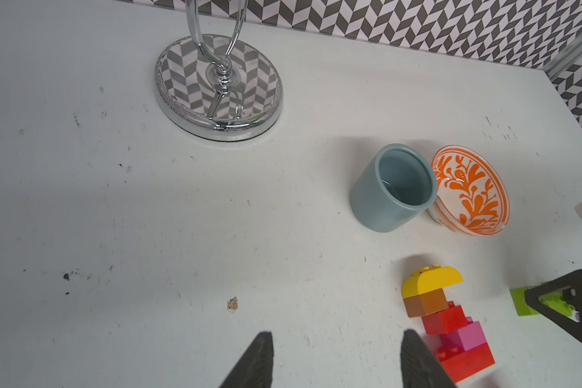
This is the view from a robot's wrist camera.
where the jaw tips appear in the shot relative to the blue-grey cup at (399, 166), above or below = Below
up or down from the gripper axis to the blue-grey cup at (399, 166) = Down
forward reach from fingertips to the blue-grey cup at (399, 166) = 22.5 centimetres
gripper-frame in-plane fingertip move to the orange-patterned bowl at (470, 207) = 20.0 centimetres to the right; 10.0 centimetres down
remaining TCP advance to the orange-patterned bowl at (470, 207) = 25.2 centimetres
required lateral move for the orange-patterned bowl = Right
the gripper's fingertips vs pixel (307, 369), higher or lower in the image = Higher
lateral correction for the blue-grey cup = 8.8 centimetres to the right
